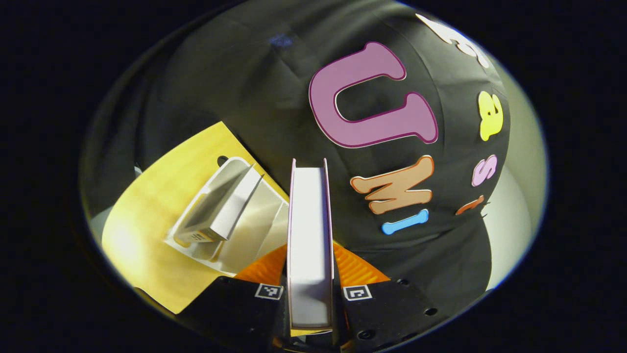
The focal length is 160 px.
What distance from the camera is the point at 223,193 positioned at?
0.234 meters

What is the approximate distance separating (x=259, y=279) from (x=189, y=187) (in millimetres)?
407

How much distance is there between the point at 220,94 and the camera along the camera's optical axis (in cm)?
36.7

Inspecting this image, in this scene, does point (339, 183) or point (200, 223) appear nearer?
point (200, 223)

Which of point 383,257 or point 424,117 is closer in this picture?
point 424,117

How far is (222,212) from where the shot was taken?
0.584 feet

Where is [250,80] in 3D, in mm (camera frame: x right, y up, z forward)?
(-182, 322, 345)

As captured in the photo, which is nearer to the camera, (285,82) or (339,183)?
(285,82)

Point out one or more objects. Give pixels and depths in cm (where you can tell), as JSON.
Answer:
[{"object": "yellow wooden table", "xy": [147, 206]}, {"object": "white plastic bookshelf", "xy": [235, 215], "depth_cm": 19.4}, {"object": "thick pink-covered book", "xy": [309, 235], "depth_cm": 10.7}]

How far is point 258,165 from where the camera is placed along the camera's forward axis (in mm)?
626

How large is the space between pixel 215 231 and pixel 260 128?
43.0cm

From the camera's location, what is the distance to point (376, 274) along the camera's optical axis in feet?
0.248

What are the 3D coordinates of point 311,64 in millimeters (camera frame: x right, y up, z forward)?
(-4, 341, 312)

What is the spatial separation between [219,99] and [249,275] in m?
0.545

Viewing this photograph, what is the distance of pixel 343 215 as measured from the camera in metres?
0.700

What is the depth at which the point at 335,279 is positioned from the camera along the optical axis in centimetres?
7.6

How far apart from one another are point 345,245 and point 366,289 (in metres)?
1.023

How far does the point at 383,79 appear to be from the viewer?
0.302 meters
